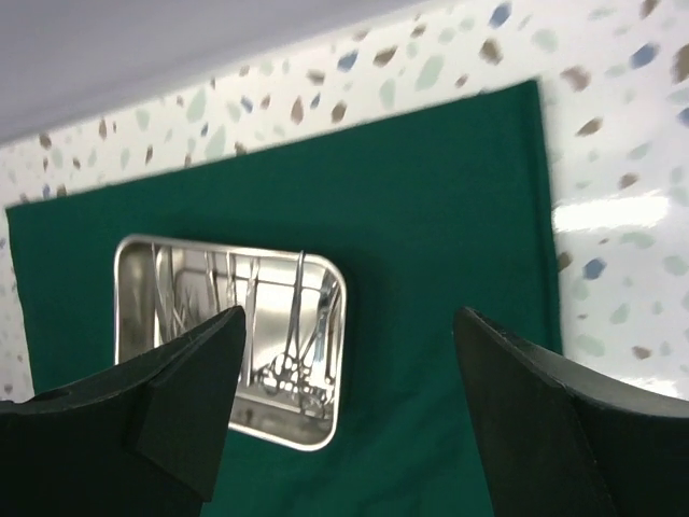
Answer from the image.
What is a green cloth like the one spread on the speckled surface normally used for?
It is normally used to cover a surface and keep it clean.
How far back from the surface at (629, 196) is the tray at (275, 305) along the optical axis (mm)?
~106 millimeters
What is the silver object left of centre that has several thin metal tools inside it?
It is a rectangular metal tray with rounded corners.
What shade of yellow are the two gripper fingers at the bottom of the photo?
They're black, not yellow.
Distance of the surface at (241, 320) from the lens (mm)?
~144 millimeters
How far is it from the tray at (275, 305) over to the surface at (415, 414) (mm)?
~157 millimeters
